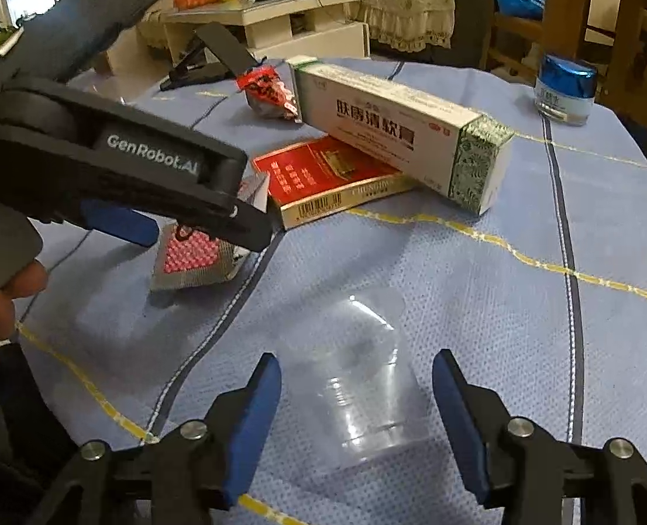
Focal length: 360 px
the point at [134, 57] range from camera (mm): 2512
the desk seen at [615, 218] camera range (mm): 188
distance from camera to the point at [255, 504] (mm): 105
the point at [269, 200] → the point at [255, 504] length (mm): 158
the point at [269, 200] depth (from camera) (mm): 206
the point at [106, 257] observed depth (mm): 214
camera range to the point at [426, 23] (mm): 1349
